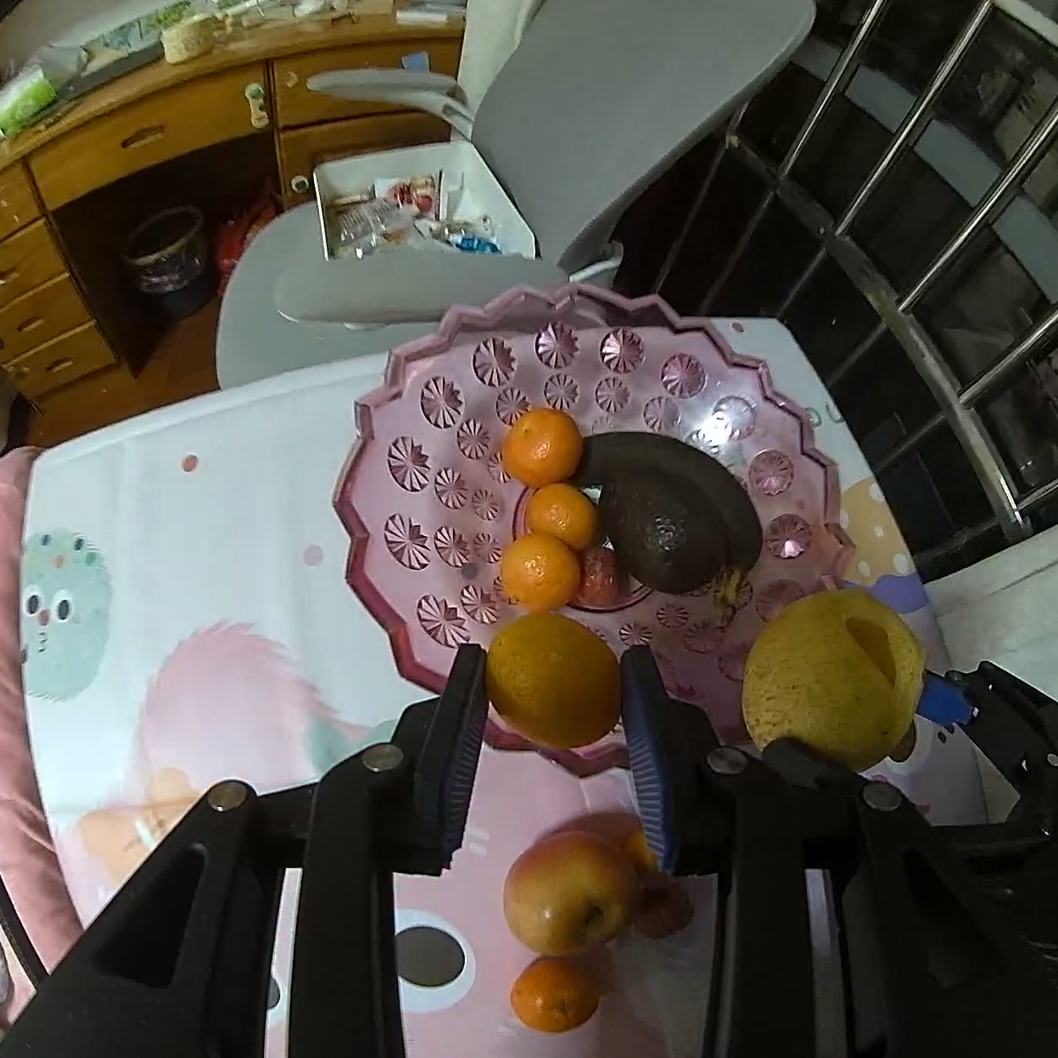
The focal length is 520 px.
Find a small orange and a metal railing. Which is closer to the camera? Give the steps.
Small orange: at (541, 447), depth ≈ 27.5 cm
Metal railing: at (956, 397), depth ≈ 37.5 cm
Compare the depths: 27.5 < 37.5
Answer: small orange
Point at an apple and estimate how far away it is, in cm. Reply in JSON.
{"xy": [570, 895], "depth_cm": 18.0}
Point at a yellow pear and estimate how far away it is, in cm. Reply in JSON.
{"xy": [834, 673], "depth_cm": 13.5}
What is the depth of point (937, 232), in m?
0.332
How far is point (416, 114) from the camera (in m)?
0.689
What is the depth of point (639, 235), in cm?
79.4
